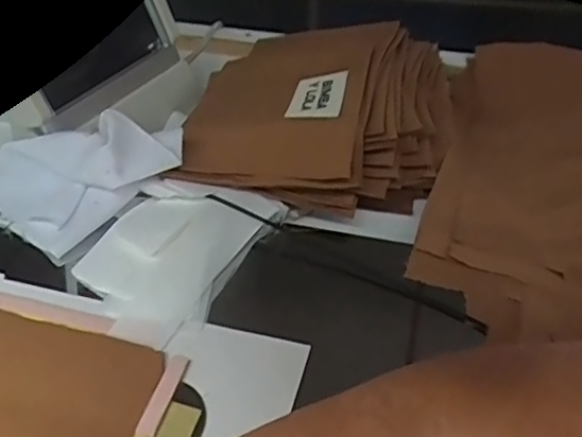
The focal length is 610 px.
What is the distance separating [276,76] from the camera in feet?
1.654

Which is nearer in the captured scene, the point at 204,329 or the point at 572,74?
the point at 204,329

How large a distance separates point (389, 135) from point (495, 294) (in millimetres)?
132

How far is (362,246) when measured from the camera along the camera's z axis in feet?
1.340

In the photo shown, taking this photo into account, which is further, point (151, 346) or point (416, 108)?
point (416, 108)

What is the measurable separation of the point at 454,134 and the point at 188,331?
0.261 meters

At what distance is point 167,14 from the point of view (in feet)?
1.693

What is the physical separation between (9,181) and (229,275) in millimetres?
180

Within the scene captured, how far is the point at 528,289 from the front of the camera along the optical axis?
0.373m

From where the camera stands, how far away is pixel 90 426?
12.00 inches

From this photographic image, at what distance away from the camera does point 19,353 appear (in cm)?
33.5

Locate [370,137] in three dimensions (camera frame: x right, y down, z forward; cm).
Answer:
(5.6, -5.7, 43.4)

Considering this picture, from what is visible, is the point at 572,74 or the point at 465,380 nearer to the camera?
the point at 465,380

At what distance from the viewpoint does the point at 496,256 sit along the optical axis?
39.1 centimetres

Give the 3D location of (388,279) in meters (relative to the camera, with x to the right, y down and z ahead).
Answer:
(0.061, 0.038, 0.384)

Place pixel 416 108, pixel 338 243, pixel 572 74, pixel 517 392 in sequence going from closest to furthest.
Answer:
pixel 517 392
pixel 338 243
pixel 416 108
pixel 572 74

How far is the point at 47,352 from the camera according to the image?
33.7 centimetres

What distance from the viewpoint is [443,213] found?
0.414 meters

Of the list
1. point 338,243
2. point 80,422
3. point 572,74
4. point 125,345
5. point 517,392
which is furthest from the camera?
point 572,74

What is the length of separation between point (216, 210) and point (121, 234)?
0.063 metres

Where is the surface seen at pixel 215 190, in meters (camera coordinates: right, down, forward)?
(-0.052, -0.019, 0.423)

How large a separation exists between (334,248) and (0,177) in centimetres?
24.6

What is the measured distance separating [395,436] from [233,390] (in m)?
0.135
